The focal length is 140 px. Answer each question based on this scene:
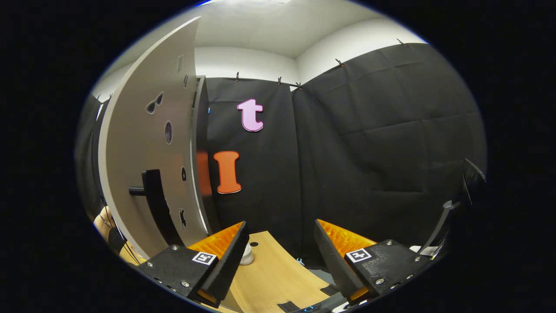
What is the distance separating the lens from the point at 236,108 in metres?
1.045

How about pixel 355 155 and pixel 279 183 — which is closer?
pixel 355 155

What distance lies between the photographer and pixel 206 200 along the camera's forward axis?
0.470m

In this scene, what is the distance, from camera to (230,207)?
1.008m

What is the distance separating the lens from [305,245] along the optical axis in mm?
1185

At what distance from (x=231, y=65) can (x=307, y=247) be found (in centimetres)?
262.6

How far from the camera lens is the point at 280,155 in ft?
3.935

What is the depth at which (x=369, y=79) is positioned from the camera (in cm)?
59.3

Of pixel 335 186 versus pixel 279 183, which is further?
pixel 279 183

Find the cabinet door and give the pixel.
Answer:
(147,164)

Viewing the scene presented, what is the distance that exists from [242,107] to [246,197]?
850 mm

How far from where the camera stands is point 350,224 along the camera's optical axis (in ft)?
2.584

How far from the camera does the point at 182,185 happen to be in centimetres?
29.8

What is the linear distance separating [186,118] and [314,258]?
162.7 cm

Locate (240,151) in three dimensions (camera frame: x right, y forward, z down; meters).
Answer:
(-0.296, 1.061, -0.069)

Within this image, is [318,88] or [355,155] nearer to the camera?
[355,155]

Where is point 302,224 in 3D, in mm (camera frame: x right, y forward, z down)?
(246, 1241, 734)

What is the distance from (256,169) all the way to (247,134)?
0.328 metres
